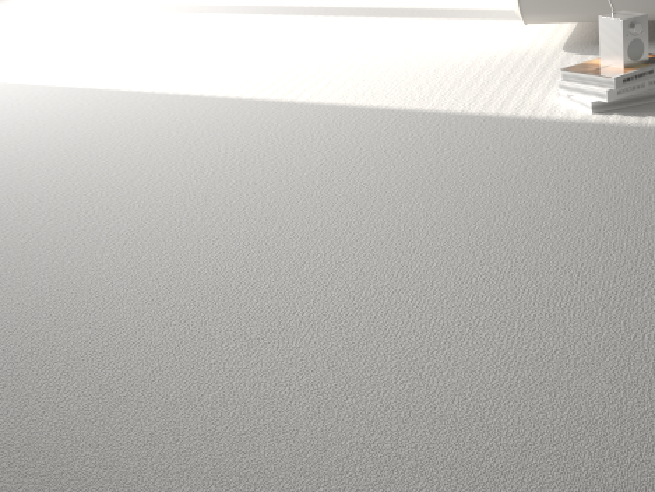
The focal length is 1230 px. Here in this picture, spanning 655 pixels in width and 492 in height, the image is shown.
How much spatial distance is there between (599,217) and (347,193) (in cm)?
59

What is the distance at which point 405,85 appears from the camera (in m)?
3.65

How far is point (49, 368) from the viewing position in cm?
207

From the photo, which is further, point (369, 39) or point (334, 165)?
point (369, 39)

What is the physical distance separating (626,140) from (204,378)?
139cm

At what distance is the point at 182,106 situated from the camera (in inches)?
145

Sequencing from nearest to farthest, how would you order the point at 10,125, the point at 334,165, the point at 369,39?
1. the point at 334,165
2. the point at 10,125
3. the point at 369,39

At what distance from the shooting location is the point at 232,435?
179cm

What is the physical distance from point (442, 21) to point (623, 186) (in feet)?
6.70

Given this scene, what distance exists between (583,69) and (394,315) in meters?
1.37

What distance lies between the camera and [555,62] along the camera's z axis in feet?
12.3

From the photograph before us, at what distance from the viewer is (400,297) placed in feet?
7.18

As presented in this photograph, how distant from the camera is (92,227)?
107 inches

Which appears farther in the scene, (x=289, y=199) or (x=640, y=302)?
(x=289, y=199)

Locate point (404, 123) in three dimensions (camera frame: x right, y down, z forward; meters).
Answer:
(0.20, -0.32, 3.26)

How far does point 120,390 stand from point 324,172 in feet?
3.58

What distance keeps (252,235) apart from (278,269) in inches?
8.4

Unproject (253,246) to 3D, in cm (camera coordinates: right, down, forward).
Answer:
(-15, 0, 251)

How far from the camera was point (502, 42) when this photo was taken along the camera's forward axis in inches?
161

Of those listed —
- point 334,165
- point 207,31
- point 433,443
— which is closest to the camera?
point 433,443

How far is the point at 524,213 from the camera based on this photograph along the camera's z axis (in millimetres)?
2524

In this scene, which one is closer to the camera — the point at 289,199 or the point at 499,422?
the point at 499,422

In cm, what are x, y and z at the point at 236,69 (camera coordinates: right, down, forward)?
(-30, -59, 410)
